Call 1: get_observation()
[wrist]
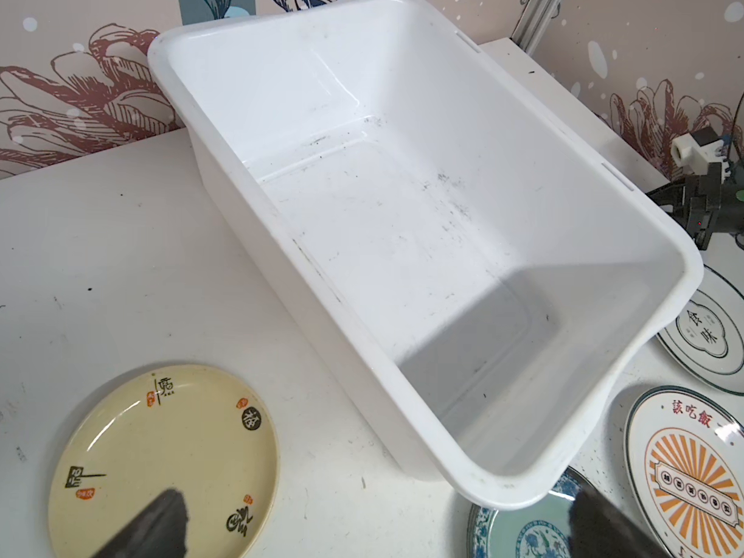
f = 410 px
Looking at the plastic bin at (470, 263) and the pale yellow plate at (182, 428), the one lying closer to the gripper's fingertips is the pale yellow plate.
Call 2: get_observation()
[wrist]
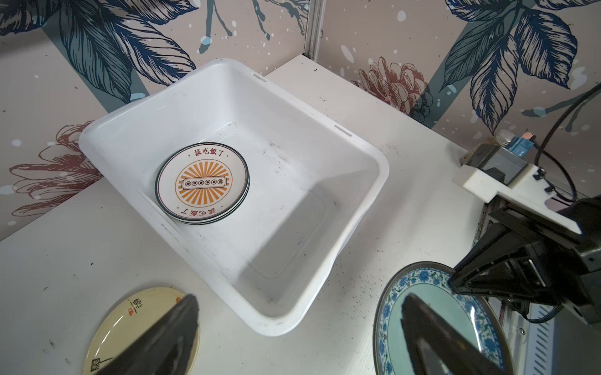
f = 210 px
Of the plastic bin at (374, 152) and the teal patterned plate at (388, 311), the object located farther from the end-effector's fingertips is the plastic bin.
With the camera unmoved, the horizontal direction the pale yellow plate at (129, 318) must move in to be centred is right.
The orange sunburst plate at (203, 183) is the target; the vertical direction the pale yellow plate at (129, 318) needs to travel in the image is up.
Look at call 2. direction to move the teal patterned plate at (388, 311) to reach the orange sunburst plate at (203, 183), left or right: left
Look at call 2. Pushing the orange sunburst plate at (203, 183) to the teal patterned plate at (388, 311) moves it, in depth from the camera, closer
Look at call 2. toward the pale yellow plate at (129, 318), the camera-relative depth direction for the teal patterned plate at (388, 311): farther
